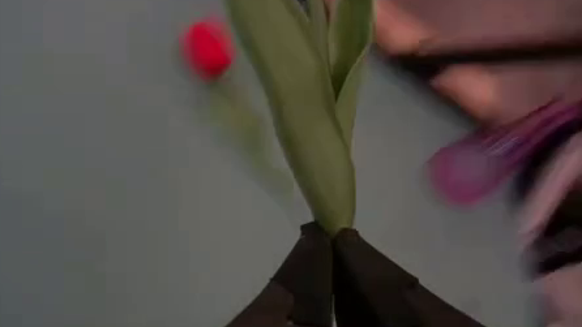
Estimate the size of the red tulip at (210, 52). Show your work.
True size ≈ 4.9 cm
Edge pixels: (195, 23), (221, 74)
Size in pixels = √((221 - 195)² + (74 - 23)²) = 57 px
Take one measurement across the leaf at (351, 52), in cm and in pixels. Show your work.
True size ≈ 1.1 cm
Edge pixels: (329, 52), (367, 52)
Size in pixels = 367 - 329 = 38 px
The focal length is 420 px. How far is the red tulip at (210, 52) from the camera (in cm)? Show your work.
Distance = focal length · true size / size in pixels = 420 · 4.9 / 57 = 36.1 cm
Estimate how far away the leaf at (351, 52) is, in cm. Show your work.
Distance = focal length · true size / size in pixels = 420 · 1.1 / 38 = 12.2 cm
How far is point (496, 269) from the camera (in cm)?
42.9
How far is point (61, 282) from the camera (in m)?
0.226
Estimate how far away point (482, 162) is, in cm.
42.4
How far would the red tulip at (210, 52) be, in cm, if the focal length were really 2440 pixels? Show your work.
Distance = focal length · true size / size in pixels = 2440 · 4.9 / 57 = 209.8 cm
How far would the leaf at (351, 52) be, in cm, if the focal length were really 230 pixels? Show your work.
Distance = focal length · true size / size in pixels = 230 · 1.1 / 38 = 6.7 cm
